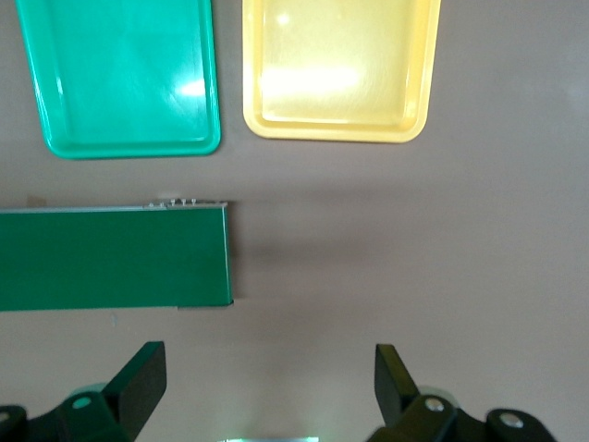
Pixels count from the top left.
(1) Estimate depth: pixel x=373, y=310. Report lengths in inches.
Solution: approx. 24.3 inches
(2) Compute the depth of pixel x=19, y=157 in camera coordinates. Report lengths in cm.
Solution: approx. 53.9 centimeters
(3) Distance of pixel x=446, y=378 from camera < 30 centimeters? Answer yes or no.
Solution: no
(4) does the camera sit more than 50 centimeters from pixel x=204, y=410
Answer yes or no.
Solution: yes
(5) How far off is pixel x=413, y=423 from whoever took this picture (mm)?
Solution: approx. 96 millimeters
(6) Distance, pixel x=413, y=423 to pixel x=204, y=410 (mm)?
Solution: approx. 666 millimeters
